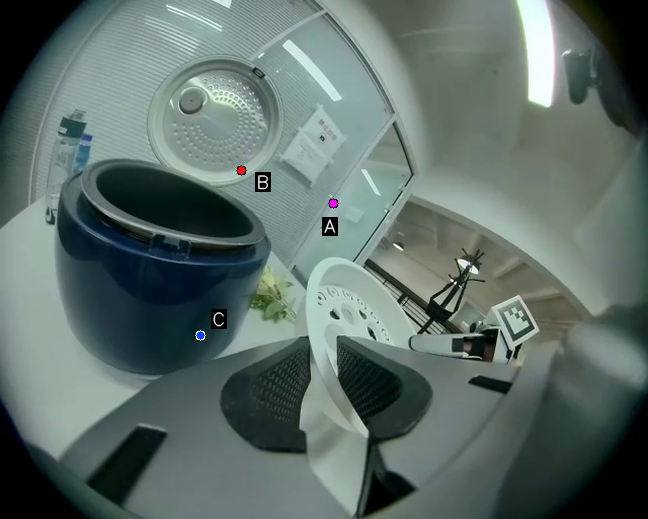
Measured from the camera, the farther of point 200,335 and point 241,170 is point 241,170.
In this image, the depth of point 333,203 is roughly 132.7 centimetres.
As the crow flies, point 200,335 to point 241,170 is 32.1 centimetres.
